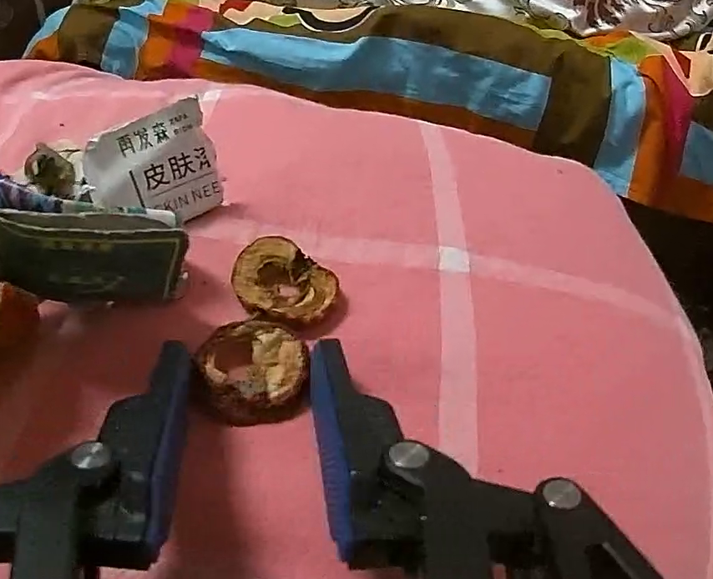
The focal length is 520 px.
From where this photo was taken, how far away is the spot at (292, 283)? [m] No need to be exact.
0.14 metres or so.

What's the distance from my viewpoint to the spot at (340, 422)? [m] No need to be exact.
Around 0.09 metres.

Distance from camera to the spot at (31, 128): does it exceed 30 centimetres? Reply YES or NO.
NO

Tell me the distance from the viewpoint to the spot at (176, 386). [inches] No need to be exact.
Looks like 4 inches.

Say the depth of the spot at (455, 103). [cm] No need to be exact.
50 centimetres or so.

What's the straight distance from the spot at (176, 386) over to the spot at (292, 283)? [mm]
It comes to 49 millimetres.

